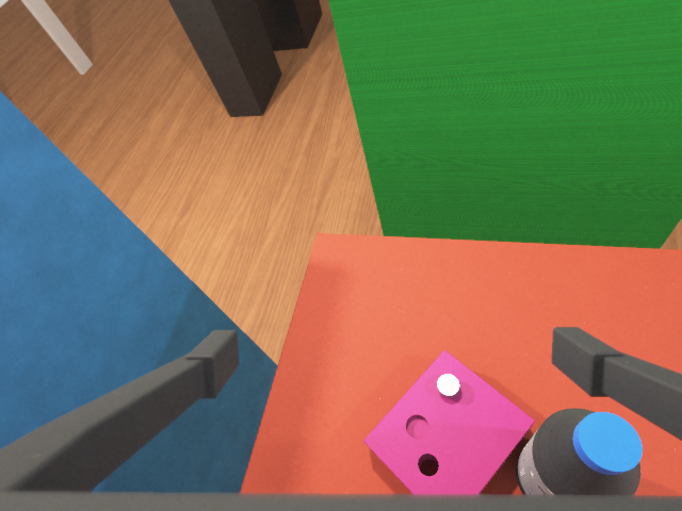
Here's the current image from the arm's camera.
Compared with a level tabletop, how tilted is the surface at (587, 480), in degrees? 63
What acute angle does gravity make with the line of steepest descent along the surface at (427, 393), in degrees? 90
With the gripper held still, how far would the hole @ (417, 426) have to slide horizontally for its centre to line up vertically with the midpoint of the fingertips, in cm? 2.9
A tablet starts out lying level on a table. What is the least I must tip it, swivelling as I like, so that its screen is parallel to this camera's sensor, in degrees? 36
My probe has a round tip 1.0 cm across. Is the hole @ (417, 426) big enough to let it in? yep
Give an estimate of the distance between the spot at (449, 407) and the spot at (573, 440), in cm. 14.5
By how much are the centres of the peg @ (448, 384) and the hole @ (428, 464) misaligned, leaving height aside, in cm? 6.8
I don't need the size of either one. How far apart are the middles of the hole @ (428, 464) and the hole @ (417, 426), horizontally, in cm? 3.1
